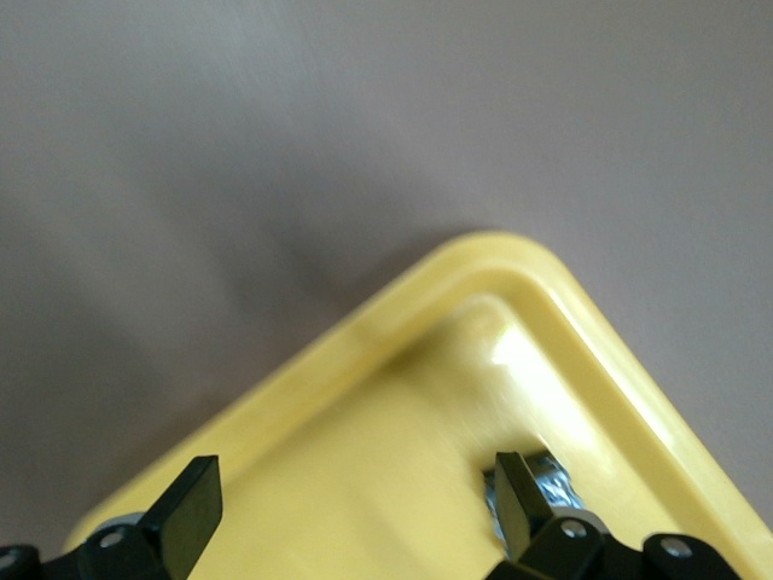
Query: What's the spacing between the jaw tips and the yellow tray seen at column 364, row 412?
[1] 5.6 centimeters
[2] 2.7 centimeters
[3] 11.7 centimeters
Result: [1] 5.6 centimeters
